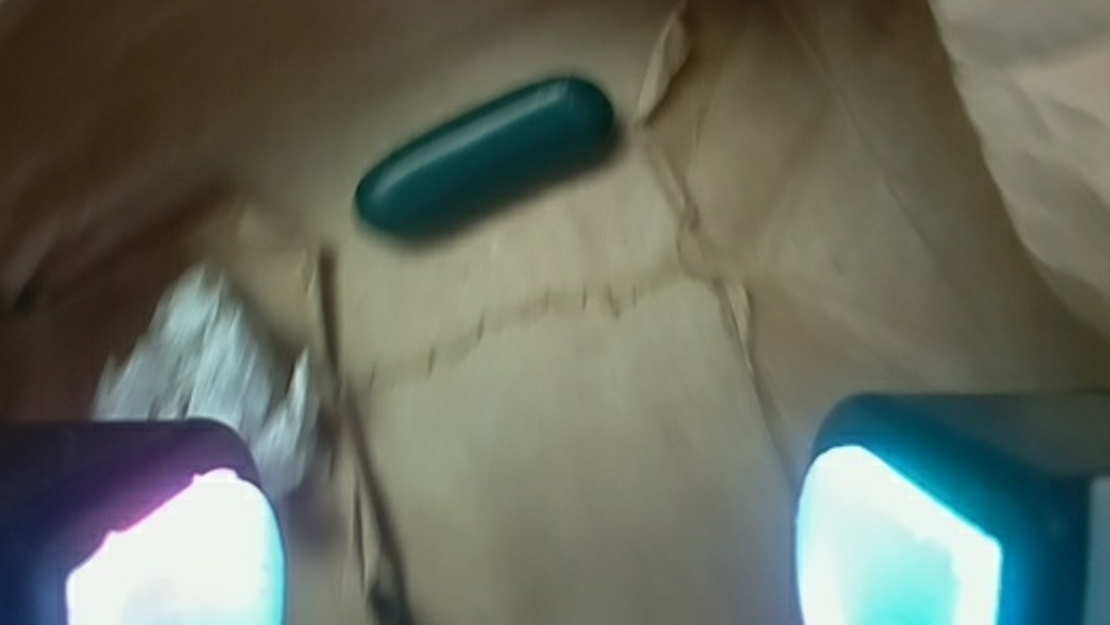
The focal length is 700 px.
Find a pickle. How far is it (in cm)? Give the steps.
Position in the image: (488, 156)
Edges: (358, 218), (609, 102)
Apparent size = √((609 − 358)² + (218 − 102)²) = 277 px
Physical size ≈ 7.4 cm
Distance = focal length × physical size ÷ apparent size = 700 × 7.4 ÷ 277 = 18.7 cm
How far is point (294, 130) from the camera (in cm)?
20.7
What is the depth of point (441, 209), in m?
0.19
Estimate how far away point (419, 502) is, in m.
0.18
